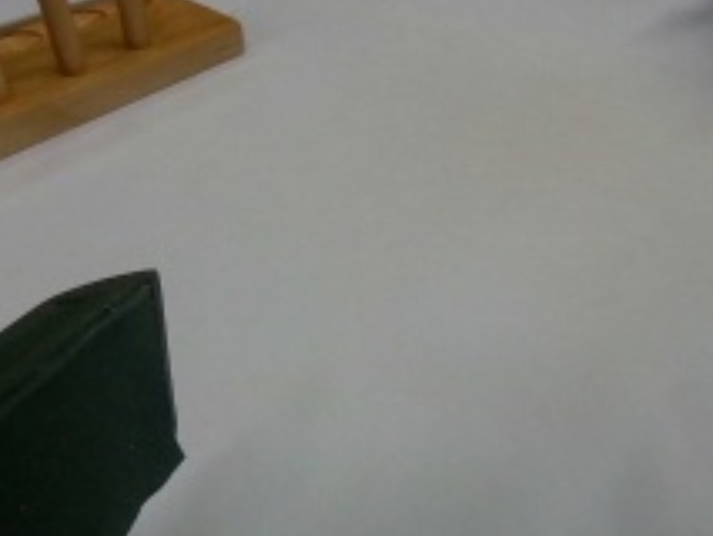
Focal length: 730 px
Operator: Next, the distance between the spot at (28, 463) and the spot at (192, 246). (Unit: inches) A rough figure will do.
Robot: ~7 inches
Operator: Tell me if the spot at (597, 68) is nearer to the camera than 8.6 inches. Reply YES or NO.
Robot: NO
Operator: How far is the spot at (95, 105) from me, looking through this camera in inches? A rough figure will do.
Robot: ~12 inches
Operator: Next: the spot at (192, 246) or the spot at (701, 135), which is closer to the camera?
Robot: the spot at (192, 246)
